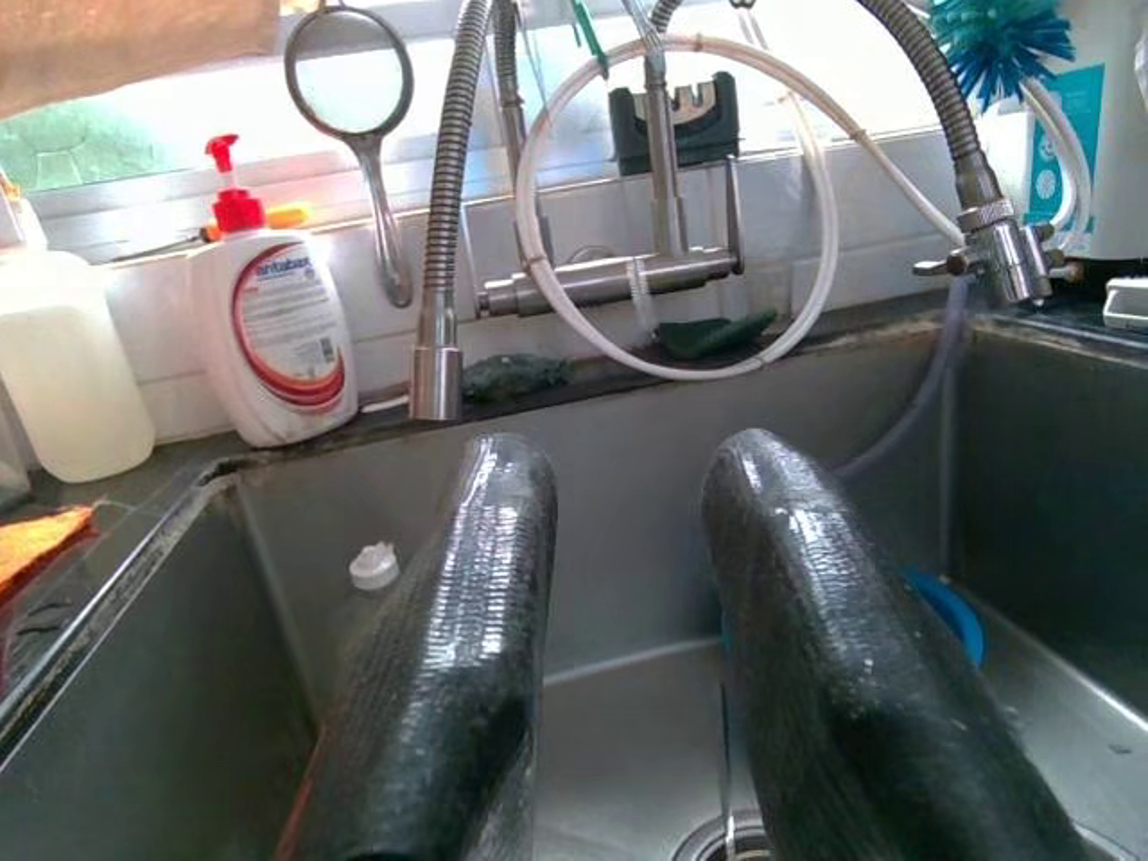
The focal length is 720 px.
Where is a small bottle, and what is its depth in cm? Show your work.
Pixel: (273, 339)
Opposite edges: (222, 136), (299, 440)
Span in the image = √((299 - 222)² + (440 - 136)²) = 314 px
Physical span ≈ 19.1 cm
Distance from the camera = focal length × physical span / span in the image = 720 × 19.1 / 314 = 43.8 cm
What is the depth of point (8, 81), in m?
0.426
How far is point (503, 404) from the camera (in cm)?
48.4
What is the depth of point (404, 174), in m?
0.514
